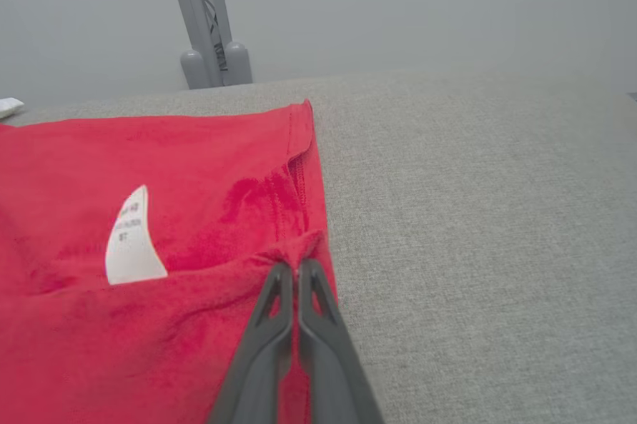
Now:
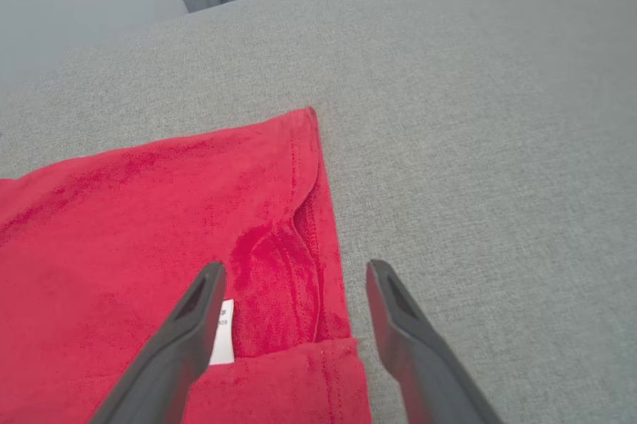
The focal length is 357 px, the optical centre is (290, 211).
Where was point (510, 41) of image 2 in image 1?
[560, 195]
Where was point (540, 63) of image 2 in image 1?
[598, 229]
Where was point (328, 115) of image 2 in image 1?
[348, 267]
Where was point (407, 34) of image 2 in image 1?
[440, 167]
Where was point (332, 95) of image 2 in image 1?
[354, 237]
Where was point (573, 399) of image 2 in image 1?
out of view
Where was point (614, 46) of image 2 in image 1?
out of view
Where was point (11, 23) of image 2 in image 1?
out of view
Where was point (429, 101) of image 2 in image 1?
[474, 265]
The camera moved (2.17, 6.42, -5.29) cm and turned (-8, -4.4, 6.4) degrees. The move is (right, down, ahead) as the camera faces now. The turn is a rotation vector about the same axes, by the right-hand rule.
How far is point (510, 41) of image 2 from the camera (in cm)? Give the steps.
Same point in image 1: (560, 195)
Lens distortion: small
With the camera's turn undone = (560, 195) rotated by (8, 4.4, -6.4) degrees = (606, 107)
Shift in x = 606 - 510 = 96 px
Pixels from centre = 606 - 290 = 316 px
Depth = (focal length · move right - pixels from centre · move ahead) / shift = (357 · 2.17 - 316 · (-5.29)) / 96 = (774.69 - (-1671.64)) / 96 = 2446.33 / 96 = 25.5 cm
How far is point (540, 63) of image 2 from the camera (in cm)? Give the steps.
Same point in image 1: (598, 229)
Lens distortion: too large to triangulate
Depth by eye ≈ 23.9 cm
